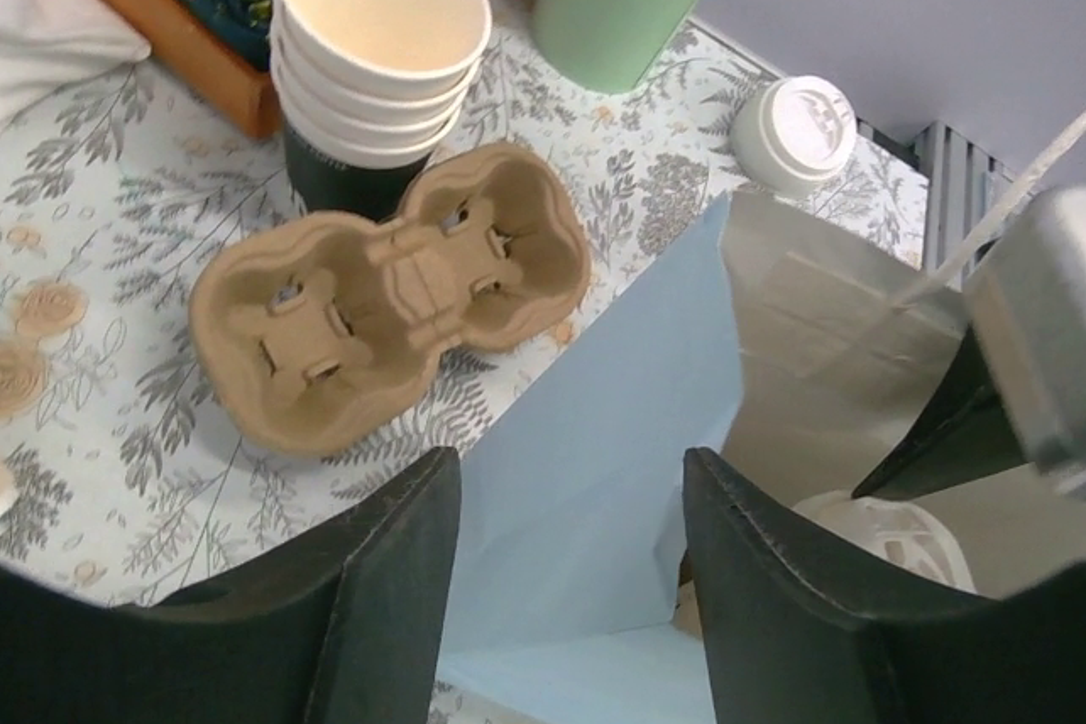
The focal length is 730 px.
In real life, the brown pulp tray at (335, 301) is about 21.1 cm long.
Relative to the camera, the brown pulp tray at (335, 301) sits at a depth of 38.7 cm.
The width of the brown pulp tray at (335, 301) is 9.1 cm.
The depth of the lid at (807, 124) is 57.1 cm.
